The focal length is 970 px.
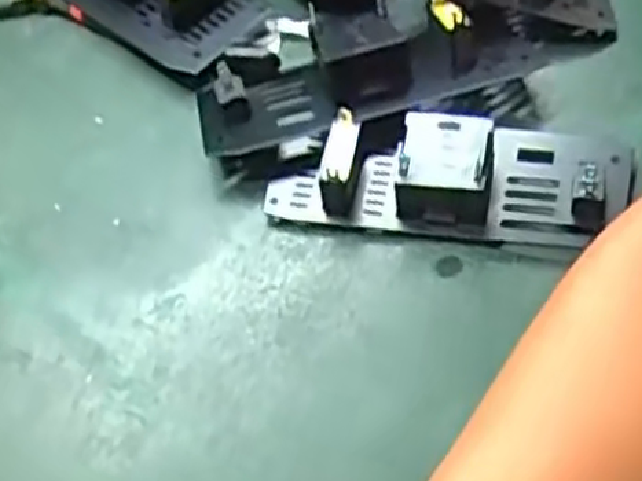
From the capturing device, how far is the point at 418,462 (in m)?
0.319

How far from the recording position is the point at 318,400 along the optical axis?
0.339 meters

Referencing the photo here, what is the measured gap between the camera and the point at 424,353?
0.344m

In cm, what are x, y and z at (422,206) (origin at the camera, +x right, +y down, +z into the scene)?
(3.9, -1.3, 36.8)

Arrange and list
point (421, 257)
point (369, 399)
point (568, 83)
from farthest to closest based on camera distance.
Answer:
1. point (568, 83)
2. point (421, 257)
3. point (369, 399)

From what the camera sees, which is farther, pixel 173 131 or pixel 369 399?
pixel 173 131

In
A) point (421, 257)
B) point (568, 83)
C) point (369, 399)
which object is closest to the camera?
point (369, 399)

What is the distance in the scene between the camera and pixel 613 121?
39.5 centimetres

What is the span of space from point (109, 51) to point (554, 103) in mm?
196

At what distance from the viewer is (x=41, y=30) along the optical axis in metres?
0.463

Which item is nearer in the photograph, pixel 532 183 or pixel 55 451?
pixel 55 451

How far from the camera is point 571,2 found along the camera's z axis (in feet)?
1.400

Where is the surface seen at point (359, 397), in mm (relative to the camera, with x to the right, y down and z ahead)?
(14, 55, 337)

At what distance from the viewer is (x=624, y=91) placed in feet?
1.348

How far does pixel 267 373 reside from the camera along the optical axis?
347 mm

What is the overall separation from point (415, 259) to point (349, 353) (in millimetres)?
48

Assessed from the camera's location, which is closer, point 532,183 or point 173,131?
point 532,183

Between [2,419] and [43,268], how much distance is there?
2.47 inches

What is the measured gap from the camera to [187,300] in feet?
1.216

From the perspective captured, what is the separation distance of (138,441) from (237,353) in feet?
0.149

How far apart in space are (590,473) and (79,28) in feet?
1.035

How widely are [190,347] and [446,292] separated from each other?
0.096 m

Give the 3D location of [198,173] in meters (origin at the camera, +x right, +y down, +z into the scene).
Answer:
(-0.049, -0.027, 0.409)
